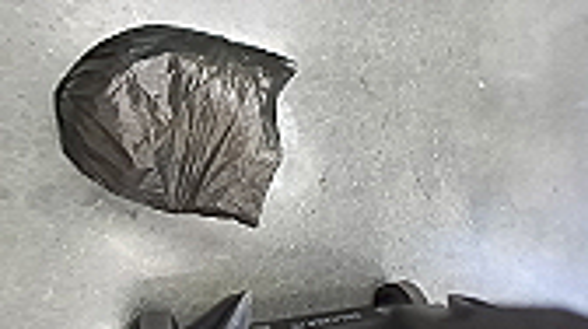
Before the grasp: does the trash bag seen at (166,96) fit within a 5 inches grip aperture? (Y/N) N
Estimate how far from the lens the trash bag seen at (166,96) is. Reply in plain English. From where the picture was taken, the trash bag seen at (166,96) is about 0.431 metres away.
